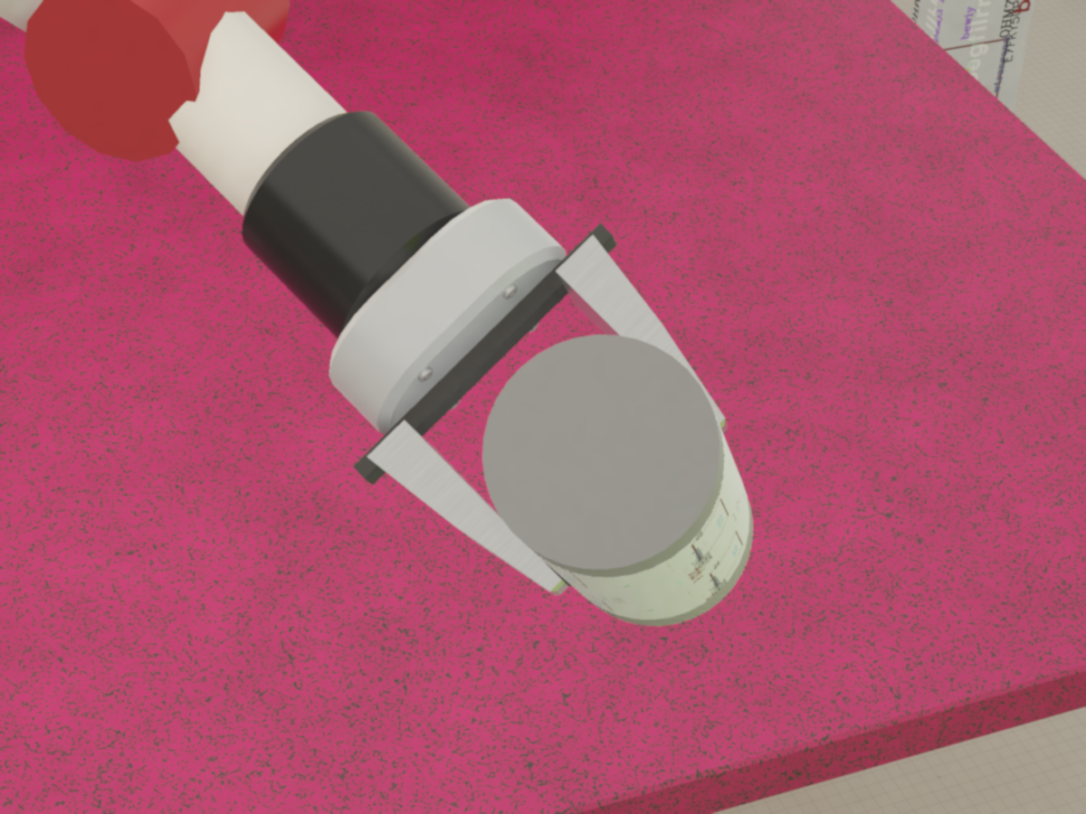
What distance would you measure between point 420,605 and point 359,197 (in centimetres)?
44.5

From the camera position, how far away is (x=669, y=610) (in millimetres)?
624

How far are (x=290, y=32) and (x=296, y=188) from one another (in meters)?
0.890

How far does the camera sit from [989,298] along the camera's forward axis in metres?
1.272

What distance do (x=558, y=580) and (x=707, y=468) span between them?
0.331ft

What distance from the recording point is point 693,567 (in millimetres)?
578

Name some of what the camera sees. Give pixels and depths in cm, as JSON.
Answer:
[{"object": "bottle", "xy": [620, 478], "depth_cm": 53.8}]

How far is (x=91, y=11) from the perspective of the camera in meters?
0.649

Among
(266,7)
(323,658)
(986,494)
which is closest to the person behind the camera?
(266,7)

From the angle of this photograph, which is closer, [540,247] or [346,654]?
[540,247]

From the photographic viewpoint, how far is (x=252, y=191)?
0.647 meters

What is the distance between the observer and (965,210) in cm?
134.6

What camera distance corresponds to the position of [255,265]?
1274 mm

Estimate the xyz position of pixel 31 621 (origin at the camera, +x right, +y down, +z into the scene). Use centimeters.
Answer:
(-24.2, 10.2, 103.3)

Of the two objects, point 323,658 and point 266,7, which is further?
point 323,658

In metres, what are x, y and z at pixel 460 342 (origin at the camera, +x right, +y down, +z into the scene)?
(-0.024, -0.019, 0.630)

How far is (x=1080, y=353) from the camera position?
123.1 centimetres

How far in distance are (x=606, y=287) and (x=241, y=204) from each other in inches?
4.62
